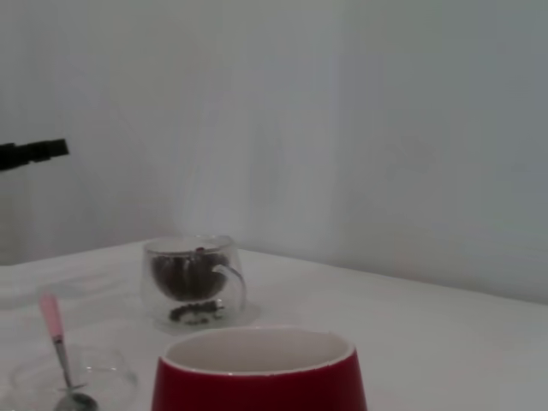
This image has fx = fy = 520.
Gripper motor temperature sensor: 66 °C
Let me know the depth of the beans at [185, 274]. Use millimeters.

approx. 469 mm

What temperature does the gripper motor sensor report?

The gripper motor temperature sensor reports 66 °C.

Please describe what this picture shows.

The picture shows a white table against a pale wall, with a red cup with a white interior in the foreground, a clear glass cup holding dark contents behind it, a pink-handled spoon in a clear dish to the left, and a dark object protruding from the left edge.

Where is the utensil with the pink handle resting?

It is resting in a small clear glass dish.

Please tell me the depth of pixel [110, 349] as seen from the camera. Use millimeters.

approx. 447 mm

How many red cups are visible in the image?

One red cup.

